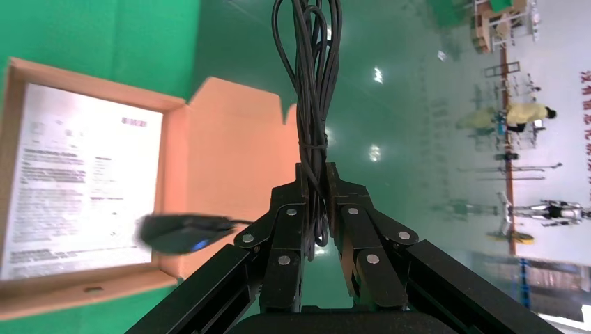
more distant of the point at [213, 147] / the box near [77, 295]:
point at [213, 147]
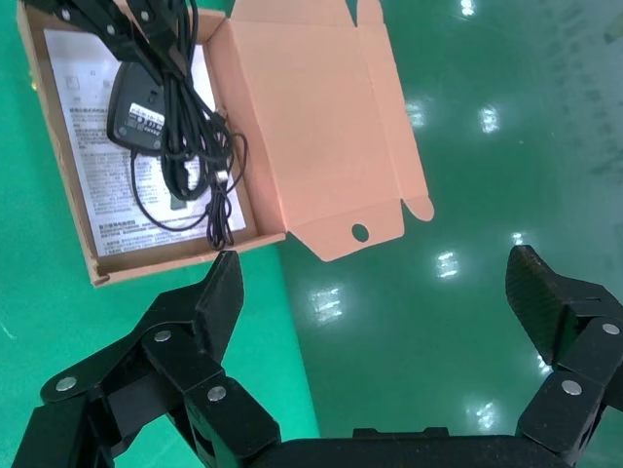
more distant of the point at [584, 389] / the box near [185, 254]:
box near [185, 254]
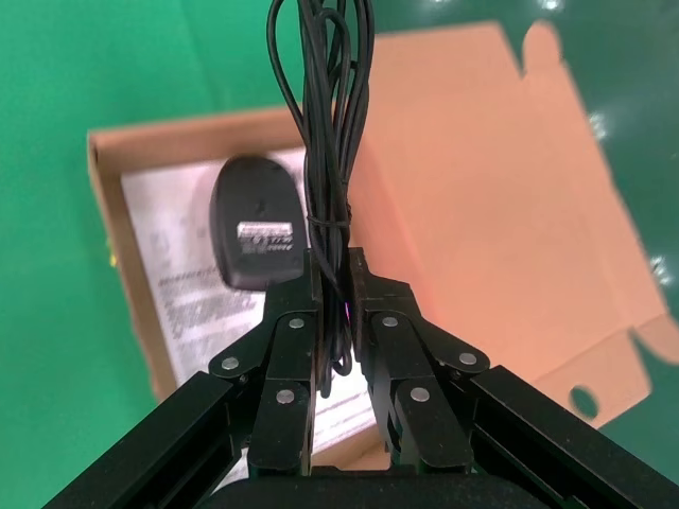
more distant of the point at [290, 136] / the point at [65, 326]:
point at [290, 136]
